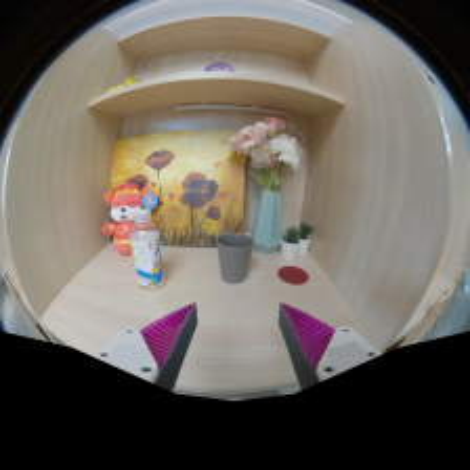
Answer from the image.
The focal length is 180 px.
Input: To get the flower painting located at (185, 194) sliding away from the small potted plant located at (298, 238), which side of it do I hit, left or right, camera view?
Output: Right.
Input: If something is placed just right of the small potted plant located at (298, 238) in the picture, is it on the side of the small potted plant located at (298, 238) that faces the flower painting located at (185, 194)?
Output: No.
